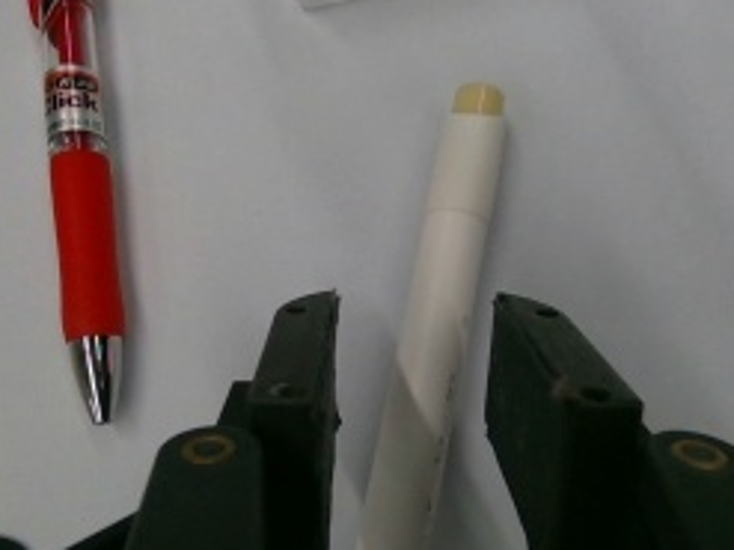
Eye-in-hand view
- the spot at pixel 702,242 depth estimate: 131 mm
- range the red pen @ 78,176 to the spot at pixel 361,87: 62 mm
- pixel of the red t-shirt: red t-shirt not visible
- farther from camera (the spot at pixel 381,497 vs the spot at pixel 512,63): the spot at pixel 512,63
